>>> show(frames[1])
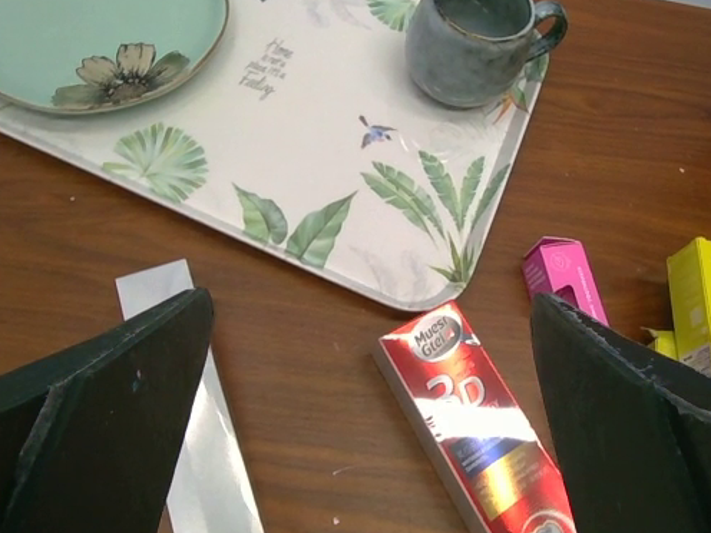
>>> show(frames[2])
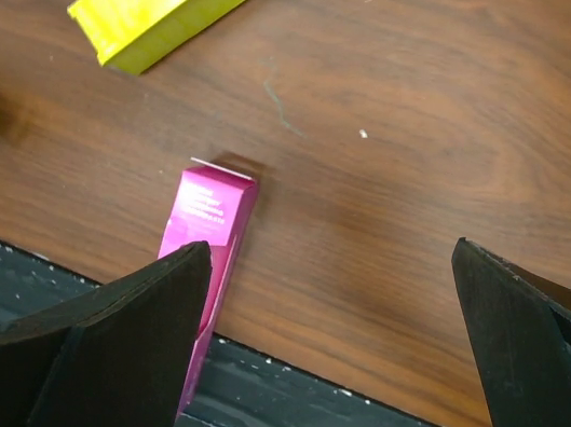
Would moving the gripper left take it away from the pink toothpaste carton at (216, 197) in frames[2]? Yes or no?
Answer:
no
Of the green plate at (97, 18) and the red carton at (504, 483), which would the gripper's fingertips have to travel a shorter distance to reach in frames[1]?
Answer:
the red carton
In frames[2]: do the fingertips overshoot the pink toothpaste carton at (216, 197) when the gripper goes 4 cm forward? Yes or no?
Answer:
no
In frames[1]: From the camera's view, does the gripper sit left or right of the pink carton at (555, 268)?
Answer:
left
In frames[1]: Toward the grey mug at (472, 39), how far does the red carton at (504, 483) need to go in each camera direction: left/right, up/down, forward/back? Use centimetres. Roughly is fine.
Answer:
1 cm left / 27 cm up / 8 cm forward
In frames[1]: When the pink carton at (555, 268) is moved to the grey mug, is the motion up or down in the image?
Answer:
up
